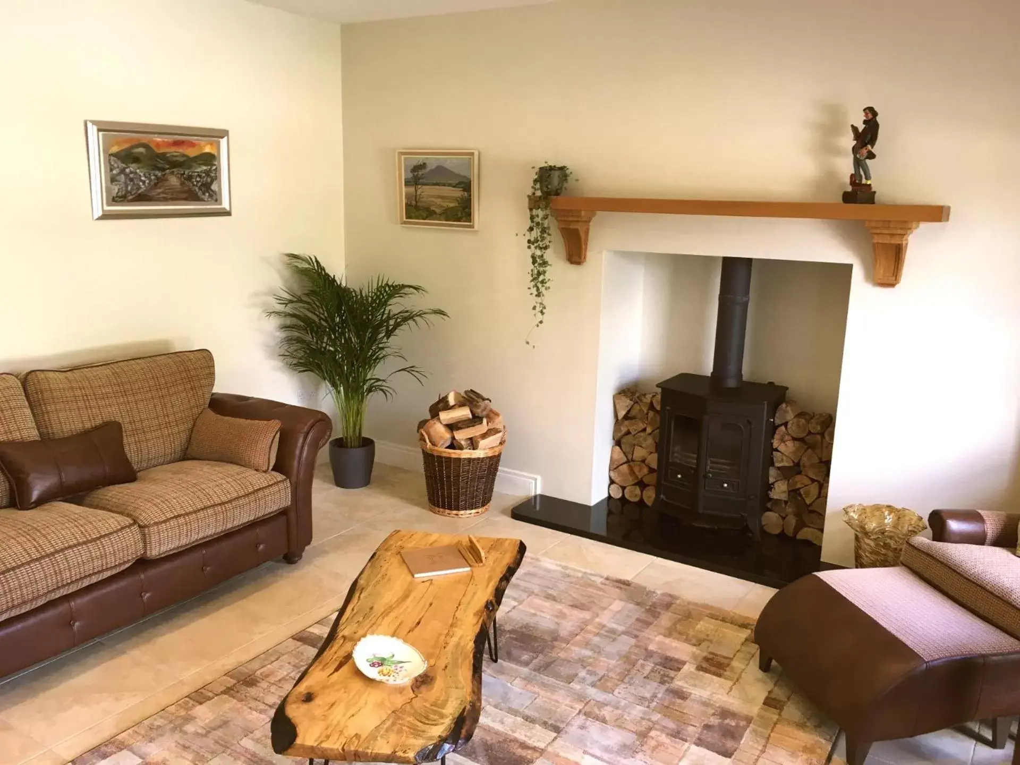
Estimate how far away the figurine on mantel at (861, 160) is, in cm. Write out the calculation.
Edges: (865, 107), (859, 203)
Physical span ≈ 38.2 cm
Apparent span = sqrt((865 - 859)^2 + (203 - 107)^2) = 96 px
Focal length ≈ 860 px
Depth = focal length * physical span / apparent span = 860 * 38.2 / 96 = 342.2 cm
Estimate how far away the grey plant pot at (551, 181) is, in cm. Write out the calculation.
Edges: (536, 177), (569, 177)
Physical span ≈ 16.1 cm
Apparent span = 569 - 536 = 33 px
Depth = focal length * physical span / apparent span = 860 * 16.1 / 33 = 419.6 cm
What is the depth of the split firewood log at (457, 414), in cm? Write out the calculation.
Edges: (438, 418), (470, 410)
Physical span ≈ 16.5 cm
Apparent span = sqrt((470 - 438)^2 + (418 - 410)^2) = 33 px
Depth = focal length * physical span / apparent span = 860 * 16.5 / 33 = 430.0 cm
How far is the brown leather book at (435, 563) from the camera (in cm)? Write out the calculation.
Edges: (404, 563), (466, 558)
Physical span ≈ 20.4 cm
Apparent span = sqrt((466 - 404)^2 + (563 - 558)^2) = 62 px
Depth = focal length * physical span / apparent span = 860 * 20.4 / 62 = 283.0 cm
